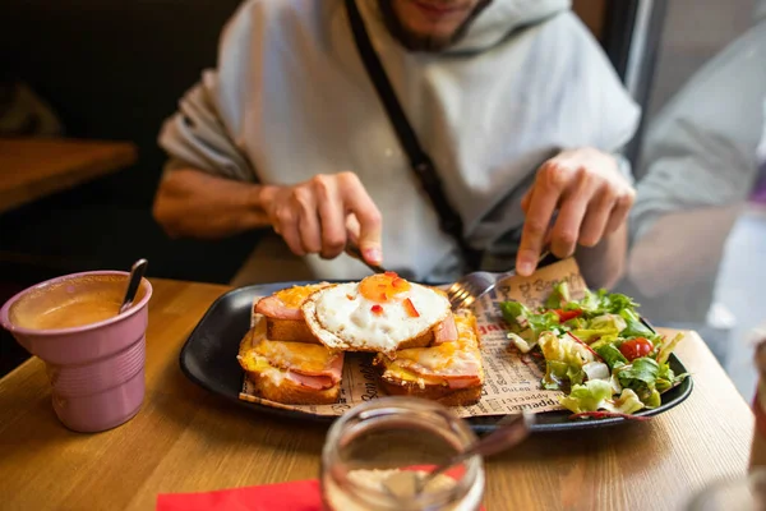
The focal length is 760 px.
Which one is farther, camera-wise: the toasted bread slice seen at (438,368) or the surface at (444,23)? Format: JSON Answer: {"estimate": "surface at (444,23)"}
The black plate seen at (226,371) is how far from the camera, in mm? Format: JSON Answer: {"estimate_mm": 493}
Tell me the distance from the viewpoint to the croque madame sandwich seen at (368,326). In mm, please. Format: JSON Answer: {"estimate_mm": 480}
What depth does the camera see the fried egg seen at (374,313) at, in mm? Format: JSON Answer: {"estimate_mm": 484}
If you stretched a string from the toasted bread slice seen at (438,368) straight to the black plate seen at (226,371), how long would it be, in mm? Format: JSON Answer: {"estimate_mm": 137}
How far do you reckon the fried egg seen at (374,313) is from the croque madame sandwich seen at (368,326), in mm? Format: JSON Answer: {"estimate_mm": 9}
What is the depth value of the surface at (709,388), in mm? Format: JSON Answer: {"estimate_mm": 504}
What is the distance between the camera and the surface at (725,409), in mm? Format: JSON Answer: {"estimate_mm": 483}
